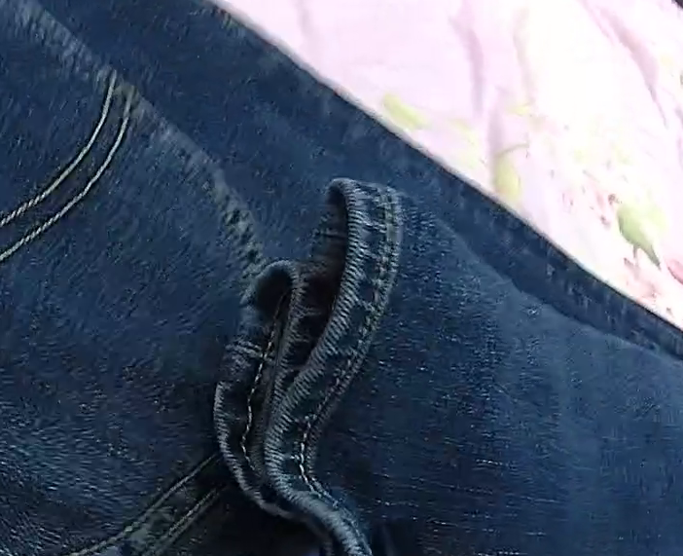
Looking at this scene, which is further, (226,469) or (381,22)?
(381,22)

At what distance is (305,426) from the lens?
15.1 cm

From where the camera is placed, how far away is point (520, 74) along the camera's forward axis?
0.402 m

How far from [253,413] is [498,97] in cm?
26.8

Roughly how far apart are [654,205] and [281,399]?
36.1 centimetres

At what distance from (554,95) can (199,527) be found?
0.359 meters

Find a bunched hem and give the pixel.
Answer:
(317, 346)

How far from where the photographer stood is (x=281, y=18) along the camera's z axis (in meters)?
0.286

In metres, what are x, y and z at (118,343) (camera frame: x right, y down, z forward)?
(-0.048, 0.013, 0.150)

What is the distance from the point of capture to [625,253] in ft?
1.195

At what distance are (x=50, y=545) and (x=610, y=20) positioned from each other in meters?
0.643

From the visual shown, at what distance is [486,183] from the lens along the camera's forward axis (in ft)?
1.024

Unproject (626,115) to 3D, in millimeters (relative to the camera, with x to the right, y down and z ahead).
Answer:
(204, -122, 490)

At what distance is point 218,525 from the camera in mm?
141

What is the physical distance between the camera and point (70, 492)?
0.130m

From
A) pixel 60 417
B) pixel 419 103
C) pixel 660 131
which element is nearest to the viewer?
pixel 60 417

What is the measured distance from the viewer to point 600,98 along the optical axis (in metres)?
0.472

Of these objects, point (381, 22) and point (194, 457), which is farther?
point (381, 22)
